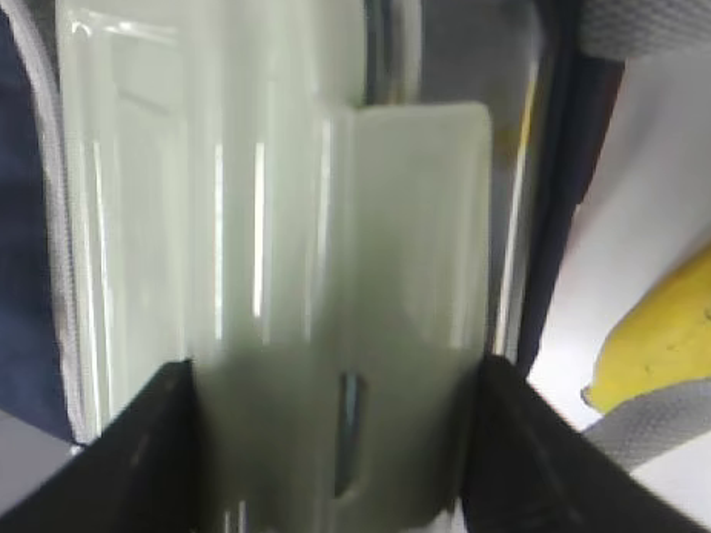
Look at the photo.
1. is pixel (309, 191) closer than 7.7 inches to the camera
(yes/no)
Yes
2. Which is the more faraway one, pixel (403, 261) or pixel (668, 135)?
Pixel (668, 135)
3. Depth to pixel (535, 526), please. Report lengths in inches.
3.2 inches
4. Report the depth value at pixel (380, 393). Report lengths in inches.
3.5 inches
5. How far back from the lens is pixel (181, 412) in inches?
3.9 inches
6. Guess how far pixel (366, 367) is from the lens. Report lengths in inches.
3.4 inches
